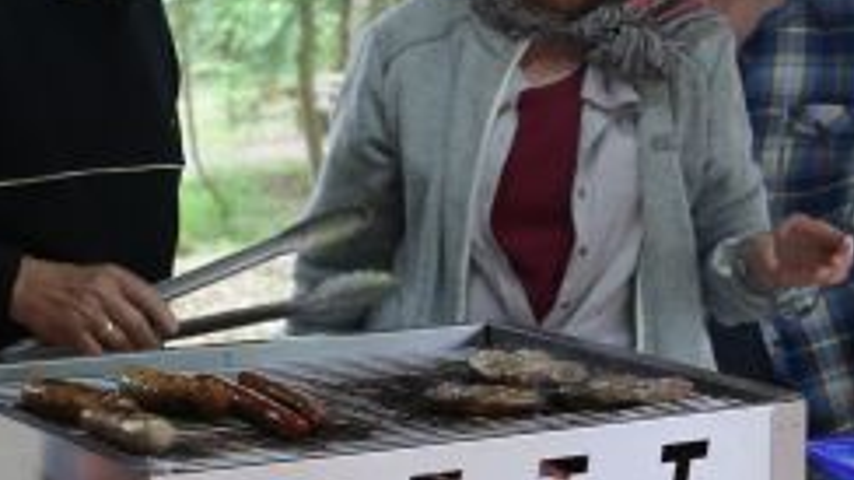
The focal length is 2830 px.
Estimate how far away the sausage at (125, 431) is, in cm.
207.0
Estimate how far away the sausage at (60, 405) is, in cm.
218.8
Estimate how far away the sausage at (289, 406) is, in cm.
220.5
